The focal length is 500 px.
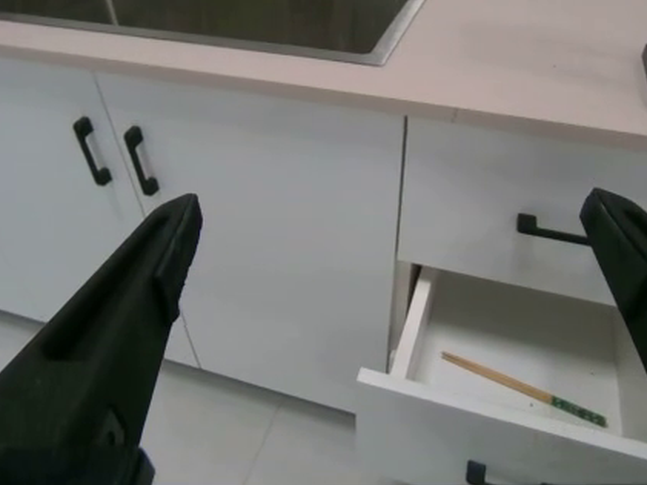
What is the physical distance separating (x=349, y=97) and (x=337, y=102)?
0.047ft

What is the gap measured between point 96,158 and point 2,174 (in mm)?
218

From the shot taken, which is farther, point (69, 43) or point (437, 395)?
point (69, 43)

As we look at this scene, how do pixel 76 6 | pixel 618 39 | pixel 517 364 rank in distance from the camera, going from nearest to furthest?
pixel 618 39
pixel 517 364
pixel 76 6

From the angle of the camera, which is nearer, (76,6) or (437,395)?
(437,395)

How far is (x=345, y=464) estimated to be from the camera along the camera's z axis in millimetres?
969

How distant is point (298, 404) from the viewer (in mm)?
1052

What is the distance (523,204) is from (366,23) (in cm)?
48.2

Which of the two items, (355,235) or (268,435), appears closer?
(355,235)

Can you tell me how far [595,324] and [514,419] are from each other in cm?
37.1

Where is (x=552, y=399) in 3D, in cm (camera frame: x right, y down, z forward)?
(32.7, 22.5, 68.8)

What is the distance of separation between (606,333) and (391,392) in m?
0.44

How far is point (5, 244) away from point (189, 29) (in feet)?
1.74

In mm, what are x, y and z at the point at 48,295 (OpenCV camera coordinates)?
(-537, 105, 1023)

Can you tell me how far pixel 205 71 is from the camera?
1.808 feet

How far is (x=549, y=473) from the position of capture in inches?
20.49

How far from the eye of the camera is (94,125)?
2.232 ft

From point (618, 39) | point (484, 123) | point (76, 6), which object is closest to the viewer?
point (484, 123)

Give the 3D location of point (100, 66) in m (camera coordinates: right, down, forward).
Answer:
(-0.254, -0.202, 0.593)

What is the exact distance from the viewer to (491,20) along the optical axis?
658 millimetres

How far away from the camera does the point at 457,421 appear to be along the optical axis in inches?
20.39

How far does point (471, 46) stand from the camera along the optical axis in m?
0.59

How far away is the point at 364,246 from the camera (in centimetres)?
65.7
